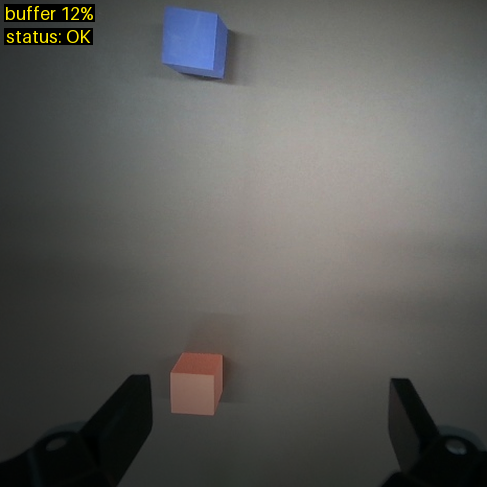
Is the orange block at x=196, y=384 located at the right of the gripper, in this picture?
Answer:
nope
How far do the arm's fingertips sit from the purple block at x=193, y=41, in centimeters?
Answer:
Around 41.8 cm, I'd say.
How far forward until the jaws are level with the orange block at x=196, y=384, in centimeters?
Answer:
Close to 37.1 cm.
